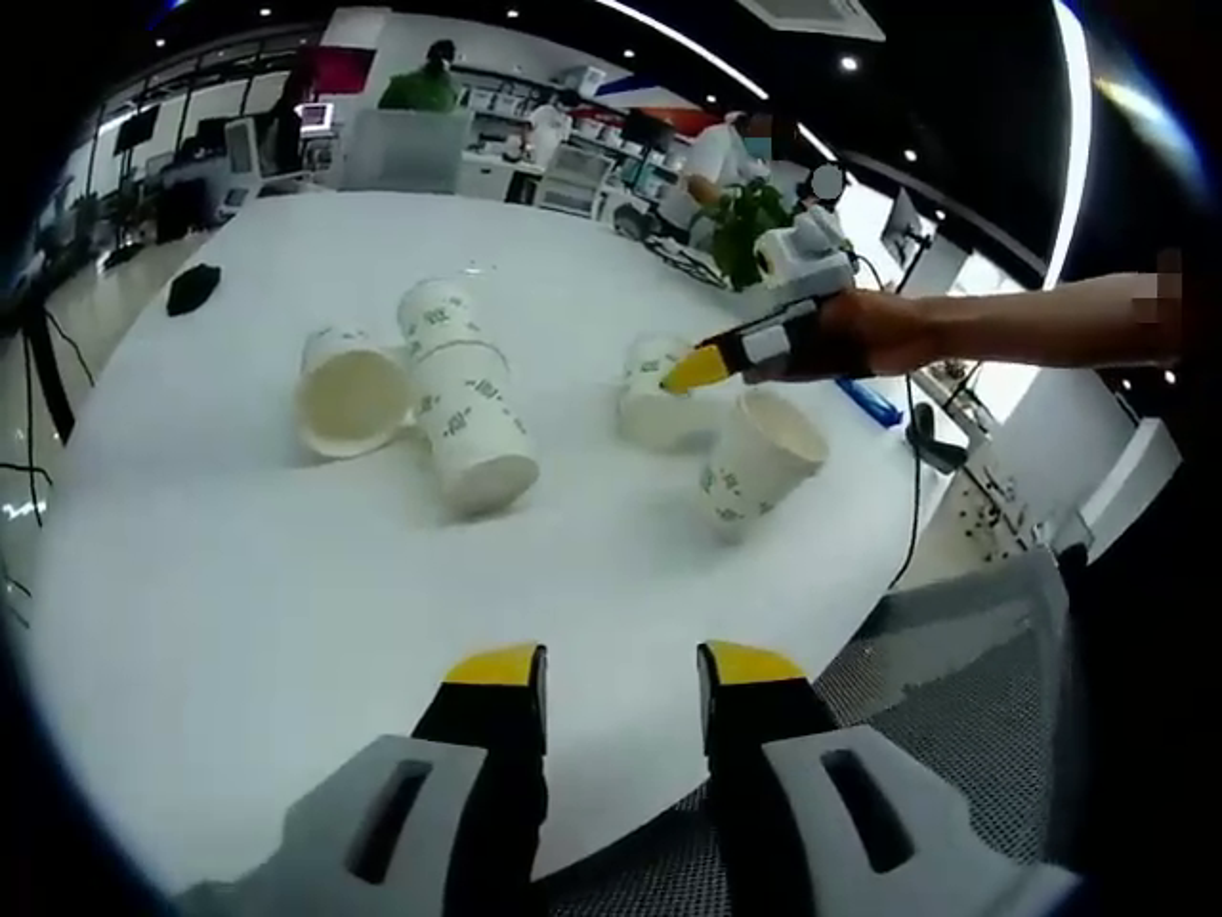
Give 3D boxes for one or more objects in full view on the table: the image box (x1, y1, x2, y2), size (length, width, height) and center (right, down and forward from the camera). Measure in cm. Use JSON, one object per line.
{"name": "white paper cup", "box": [416, 388, 540, 516], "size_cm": [6.1, 4.8, 6.3], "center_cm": [-7.9, 0.1, 22.1]}

